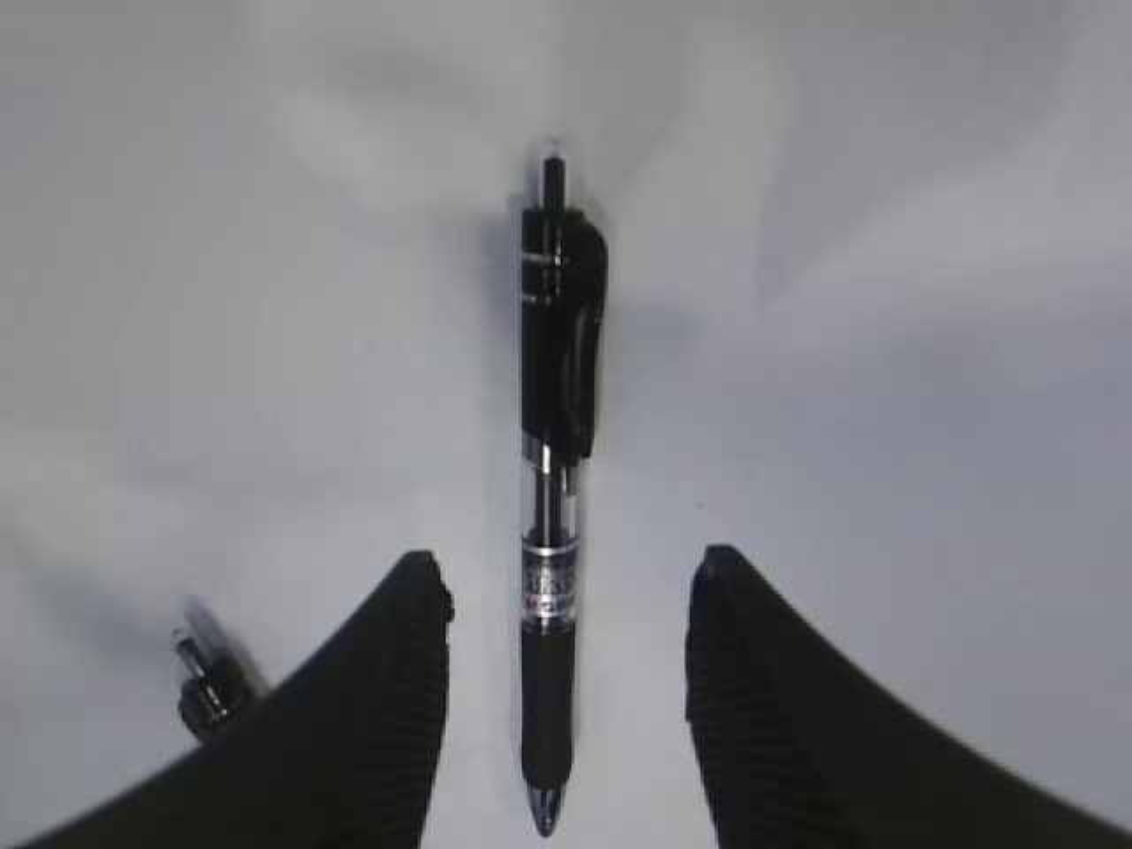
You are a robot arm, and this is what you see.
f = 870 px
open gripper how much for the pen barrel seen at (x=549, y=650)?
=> 0.4 inches or so.
